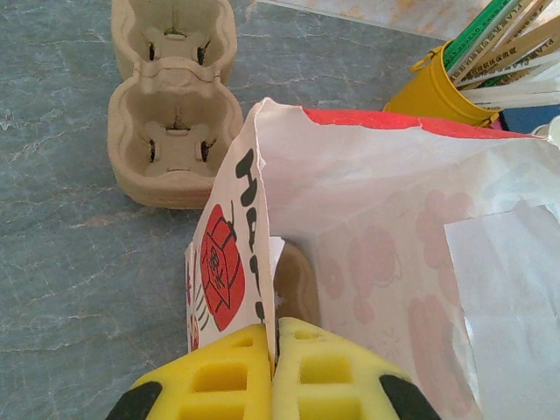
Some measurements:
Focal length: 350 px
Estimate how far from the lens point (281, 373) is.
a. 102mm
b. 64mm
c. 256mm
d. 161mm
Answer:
b
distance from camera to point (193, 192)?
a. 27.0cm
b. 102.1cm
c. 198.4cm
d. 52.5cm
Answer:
a
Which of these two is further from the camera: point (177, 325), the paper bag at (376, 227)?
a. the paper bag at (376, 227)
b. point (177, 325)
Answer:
b
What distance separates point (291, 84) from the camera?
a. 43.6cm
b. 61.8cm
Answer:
a
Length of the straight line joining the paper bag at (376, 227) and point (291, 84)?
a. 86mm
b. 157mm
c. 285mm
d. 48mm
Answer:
c
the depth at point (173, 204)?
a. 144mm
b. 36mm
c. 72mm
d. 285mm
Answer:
d
